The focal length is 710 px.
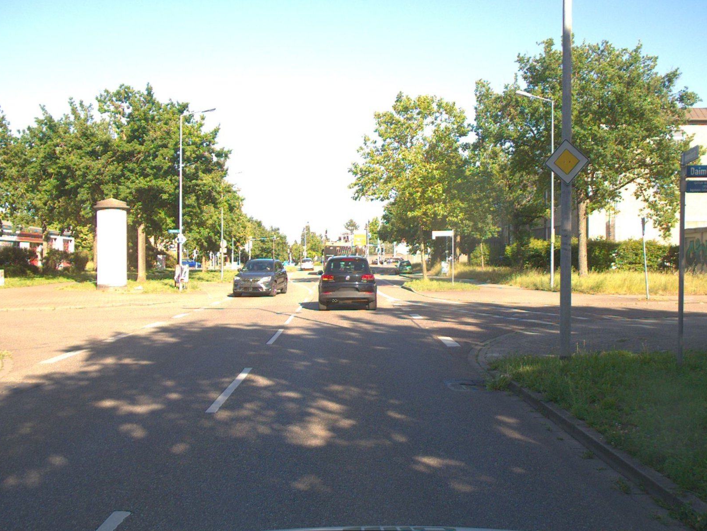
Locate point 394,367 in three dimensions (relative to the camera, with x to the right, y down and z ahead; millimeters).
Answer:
(616, 1454, 10725)

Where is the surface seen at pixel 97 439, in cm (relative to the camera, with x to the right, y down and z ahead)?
(-229, 148, 642)

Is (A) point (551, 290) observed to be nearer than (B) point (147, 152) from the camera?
Yes

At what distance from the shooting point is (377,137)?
41786mm

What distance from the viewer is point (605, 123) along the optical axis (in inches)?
1275

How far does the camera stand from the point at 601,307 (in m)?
22.9

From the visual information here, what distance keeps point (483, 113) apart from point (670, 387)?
2907 centimetres

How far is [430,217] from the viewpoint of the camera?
132ft

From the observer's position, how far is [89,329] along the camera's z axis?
17.8 metres

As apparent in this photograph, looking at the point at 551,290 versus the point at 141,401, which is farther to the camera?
the point at 551,290

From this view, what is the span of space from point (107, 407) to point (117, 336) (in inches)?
335

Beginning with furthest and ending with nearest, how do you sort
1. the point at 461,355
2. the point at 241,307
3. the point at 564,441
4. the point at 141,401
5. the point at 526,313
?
the point at 241,307 > the point at 526,313 > the point at 461,355 > the point at 141,401 > the point at 564,441

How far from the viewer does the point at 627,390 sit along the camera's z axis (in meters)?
7.65

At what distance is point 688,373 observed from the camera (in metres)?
8.19

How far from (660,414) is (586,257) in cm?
3786

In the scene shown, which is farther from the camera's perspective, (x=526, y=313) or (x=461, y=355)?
(x=526, y=313)

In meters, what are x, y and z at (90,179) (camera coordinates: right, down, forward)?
(-13.41, -4.18, 36.59)

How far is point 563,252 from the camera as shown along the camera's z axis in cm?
4693

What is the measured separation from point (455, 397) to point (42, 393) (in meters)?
5.09

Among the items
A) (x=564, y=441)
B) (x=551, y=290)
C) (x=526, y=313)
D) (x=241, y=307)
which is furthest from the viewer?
(x=551, y=290)

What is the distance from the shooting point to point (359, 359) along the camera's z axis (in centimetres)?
1139

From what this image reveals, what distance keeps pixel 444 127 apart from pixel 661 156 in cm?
1140

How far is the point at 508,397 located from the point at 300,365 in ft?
11.5
